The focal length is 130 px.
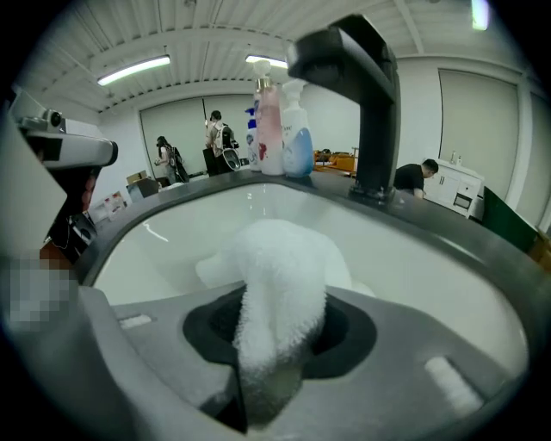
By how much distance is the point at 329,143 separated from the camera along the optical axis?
3.225 meters

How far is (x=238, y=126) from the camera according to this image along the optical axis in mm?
3410

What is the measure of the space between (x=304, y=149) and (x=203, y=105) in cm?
435.2

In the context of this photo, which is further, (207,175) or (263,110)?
(207,175)

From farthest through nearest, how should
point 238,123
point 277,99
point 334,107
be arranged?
point 238,123 → point 334,107 → point 277,99

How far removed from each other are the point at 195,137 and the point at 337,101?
3852 mm

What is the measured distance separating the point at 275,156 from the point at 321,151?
3.935 m

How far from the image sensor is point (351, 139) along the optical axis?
104.45 inches

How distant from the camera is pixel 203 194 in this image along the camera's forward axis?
250 millimetres

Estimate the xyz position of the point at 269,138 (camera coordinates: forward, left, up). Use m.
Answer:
(0.252, 0.021, 0.166)

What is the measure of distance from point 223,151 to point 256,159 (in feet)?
7.429

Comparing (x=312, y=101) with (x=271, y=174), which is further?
(x=312, y=101)

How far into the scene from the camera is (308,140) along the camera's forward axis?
8.36 inches

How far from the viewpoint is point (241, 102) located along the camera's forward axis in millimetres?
3110

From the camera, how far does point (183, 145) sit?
287.2cm

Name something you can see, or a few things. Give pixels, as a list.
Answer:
- towel (285,267)

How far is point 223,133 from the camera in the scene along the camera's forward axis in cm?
199.8

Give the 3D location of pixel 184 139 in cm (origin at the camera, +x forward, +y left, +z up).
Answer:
(280.8, 257.5, 212.4)
